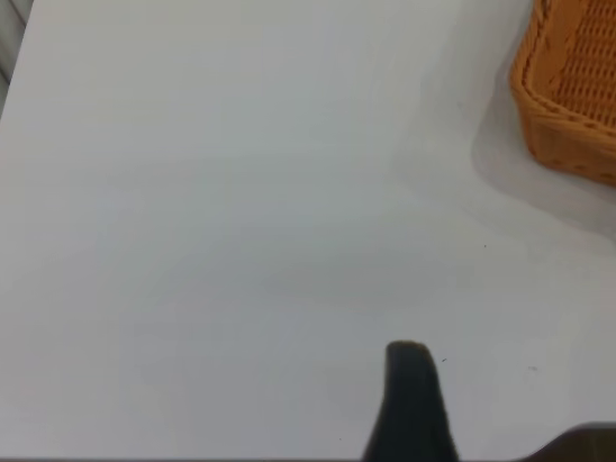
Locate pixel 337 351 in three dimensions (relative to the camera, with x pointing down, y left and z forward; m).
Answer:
(0.084, -0.021, 0.480)

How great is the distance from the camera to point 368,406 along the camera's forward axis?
0.46 metres

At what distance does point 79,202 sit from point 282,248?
0.543 feet

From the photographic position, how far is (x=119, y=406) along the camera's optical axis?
1.542 ft

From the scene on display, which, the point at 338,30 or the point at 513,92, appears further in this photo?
the point at 338,30

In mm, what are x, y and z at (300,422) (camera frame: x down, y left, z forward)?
(127, 5, 460)

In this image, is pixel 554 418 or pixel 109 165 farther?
pixel 109 165

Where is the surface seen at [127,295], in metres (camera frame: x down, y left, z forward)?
(0.047, 0.132, 0.507)

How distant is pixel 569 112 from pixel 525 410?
0.653ft

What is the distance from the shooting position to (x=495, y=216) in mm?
523

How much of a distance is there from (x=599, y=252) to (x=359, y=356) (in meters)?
0.19

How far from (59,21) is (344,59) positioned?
26.2cm

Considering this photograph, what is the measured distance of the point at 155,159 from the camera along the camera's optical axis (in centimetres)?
56.1

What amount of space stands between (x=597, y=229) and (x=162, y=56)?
38.8 cm

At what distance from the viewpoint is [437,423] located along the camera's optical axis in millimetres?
97

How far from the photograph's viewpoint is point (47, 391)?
47.7 cm

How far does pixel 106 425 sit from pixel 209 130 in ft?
0.80

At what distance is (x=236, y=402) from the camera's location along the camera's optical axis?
1.533 ft

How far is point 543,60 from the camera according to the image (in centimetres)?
50.3

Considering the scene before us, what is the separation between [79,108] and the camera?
587 millimetres
